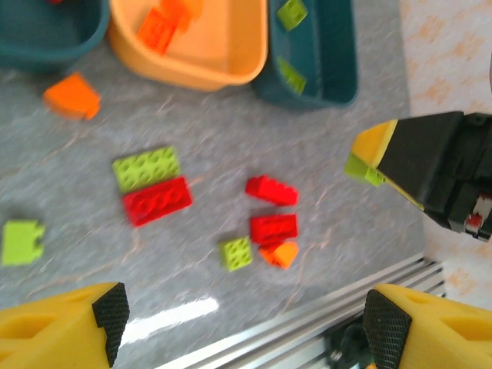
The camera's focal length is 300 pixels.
Query: If a vertical crop line were drawn between the loose bricks near (x=157, y=200) and the green brick near (x=360, y=165), which side, left or right, should you keep to retain the green brick near (x=360, y=165)?
Result: Right
Query: Turning the photo upside down by flipping it top to bottom, on which side would the loose bricks near (x=157, y=200) appear, left or right?
Result: Left
Query: Which way should the green brick near (x=360, y=165) be pushed to move it toward the nearest side edge of the photo, left or right?
Result: Right
